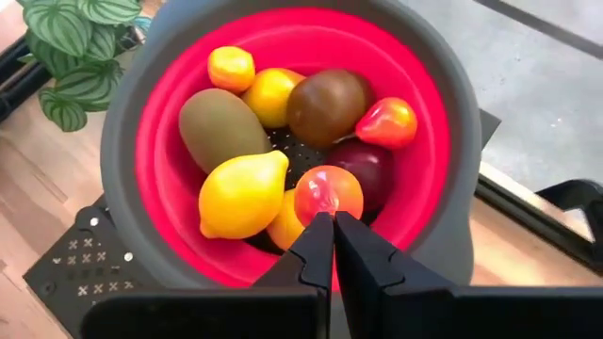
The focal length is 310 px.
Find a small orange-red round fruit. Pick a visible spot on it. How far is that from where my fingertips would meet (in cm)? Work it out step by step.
Where the fingertips would meet: at (337, 222), depth ~ 10.9 cm
Small orange-red round fruit: at (231, 66), depth ~ 19.5 cm
Forward = object depth - fingertip depth = 19.5 - 10.9 = 8.6 cm
Right of the fingertips ~ -5.9 cm
Down from the fingertips ~ -8.5 cm
Distance = sqrt(forward**2 + right**2 + down**2) = sqrt(8.6**2 + (-5.9)**2 + (-8.5)**2) = 13.5 cm
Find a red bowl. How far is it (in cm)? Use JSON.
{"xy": [308, 40], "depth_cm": 21.2}
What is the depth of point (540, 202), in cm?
33.7
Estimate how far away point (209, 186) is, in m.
0.17
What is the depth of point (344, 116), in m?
0.18
